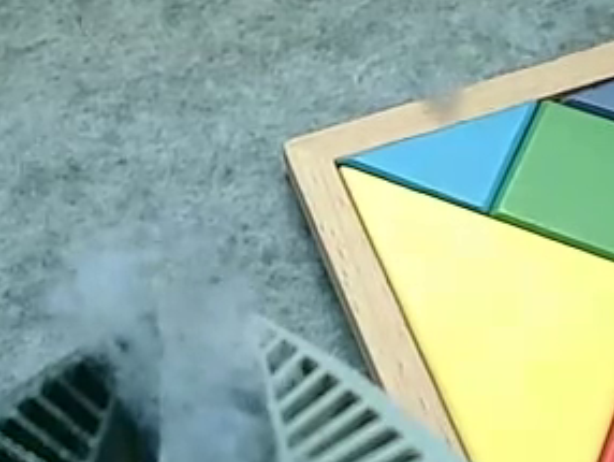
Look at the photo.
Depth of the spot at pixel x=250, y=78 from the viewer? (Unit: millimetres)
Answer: 241 millimetres.
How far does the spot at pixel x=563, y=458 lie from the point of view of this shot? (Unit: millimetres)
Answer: 175 millimetres.
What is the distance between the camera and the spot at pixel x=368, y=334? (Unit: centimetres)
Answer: 19.1 centimetres.
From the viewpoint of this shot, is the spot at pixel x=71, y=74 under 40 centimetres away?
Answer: Yep.
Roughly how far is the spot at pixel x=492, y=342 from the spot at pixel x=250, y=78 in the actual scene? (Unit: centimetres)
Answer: 9.3 centimetres.
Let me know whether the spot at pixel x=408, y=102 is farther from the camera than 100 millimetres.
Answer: Yep.
